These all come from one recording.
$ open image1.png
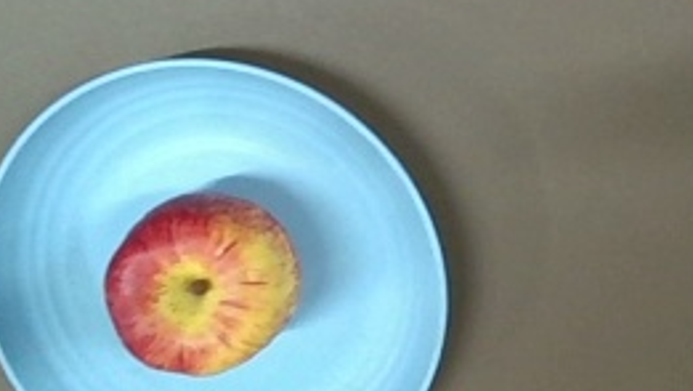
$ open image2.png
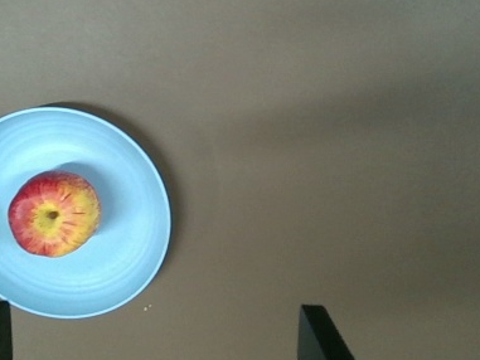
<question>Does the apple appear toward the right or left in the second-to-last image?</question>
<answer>left</answer>
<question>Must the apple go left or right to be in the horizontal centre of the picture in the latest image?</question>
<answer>right</answer>
